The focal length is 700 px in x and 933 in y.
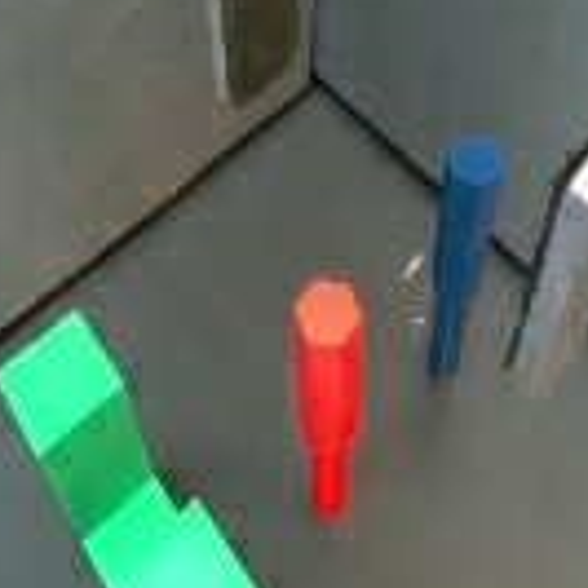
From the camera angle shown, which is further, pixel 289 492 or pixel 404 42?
pixel 404 42

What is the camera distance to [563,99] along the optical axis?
0.328 metres

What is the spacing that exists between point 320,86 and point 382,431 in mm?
194

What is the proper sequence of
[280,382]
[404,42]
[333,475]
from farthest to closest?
[404,42] → [280,382] → [333,475]

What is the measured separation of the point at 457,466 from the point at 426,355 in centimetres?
4.8

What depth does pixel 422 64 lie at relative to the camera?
38.2 cm

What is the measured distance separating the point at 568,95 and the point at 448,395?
123 mm

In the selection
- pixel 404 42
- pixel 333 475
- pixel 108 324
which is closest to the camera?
pixel 333 475

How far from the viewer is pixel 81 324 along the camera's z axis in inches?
9.13

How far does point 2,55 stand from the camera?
34.7 centimetres

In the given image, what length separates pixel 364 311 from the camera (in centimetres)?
35.5

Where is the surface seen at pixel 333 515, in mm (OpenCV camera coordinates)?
(18, 73, 300)

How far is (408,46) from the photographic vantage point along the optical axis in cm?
38.7

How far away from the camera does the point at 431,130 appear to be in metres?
0.386

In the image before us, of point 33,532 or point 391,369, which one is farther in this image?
point 391,369

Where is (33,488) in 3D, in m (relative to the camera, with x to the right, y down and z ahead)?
(-0.116, 0.066, 0.315)

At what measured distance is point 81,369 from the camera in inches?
8.79

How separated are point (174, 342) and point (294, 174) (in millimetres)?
107

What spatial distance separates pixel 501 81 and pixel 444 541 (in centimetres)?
17.6

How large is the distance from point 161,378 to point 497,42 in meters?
0.209

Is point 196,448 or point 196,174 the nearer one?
point 196,448

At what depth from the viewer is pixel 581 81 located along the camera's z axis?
32.0 centimetres

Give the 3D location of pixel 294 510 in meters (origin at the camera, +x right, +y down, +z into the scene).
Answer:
(0.000, 0.072, 0.303)
